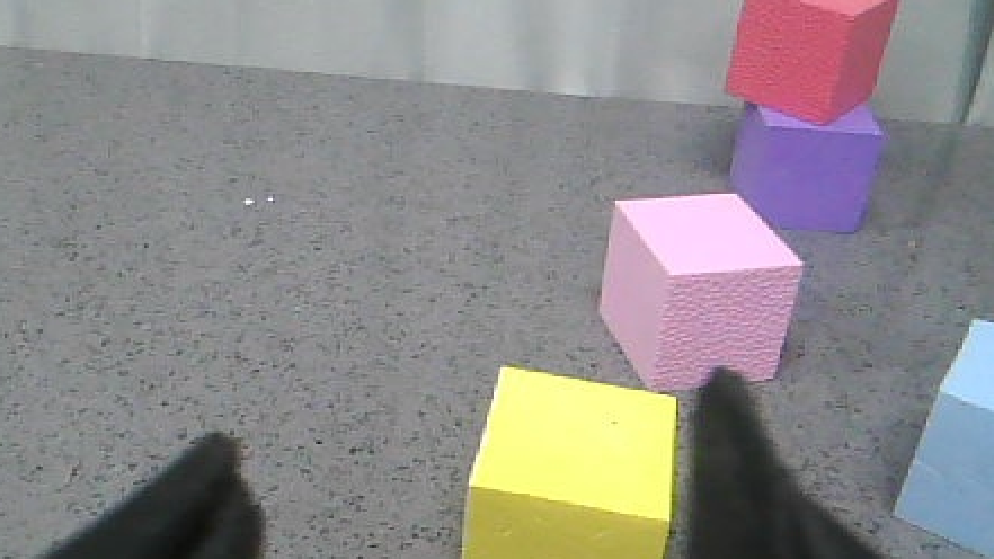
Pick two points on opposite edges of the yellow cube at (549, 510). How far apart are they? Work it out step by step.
Real size ≈ 5.8 cm
Edge pixels: (469, 496), (667, 531)
Size in the image = √((667 - 469)² + (531 - 496)²) = 201 px
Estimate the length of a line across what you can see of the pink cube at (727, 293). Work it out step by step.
Real size ≈ 8.7 cm
Edge pixels: (602, 293), (796, 293)
Size in the image = 796 - 602 = 194 px
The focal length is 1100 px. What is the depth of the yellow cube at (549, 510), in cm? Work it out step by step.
Depth = focal length × real size / size in the image = 1100 × 5.8 / 201 = 31.7 cm
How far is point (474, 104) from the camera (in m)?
0.72
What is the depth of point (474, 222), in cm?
58.3
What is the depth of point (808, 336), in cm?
51.6
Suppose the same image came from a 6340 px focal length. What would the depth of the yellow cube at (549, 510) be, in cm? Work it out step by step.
Depth = focal length × real size / size in the image = 6340 × 5.8 / 201 = 182.9 cm
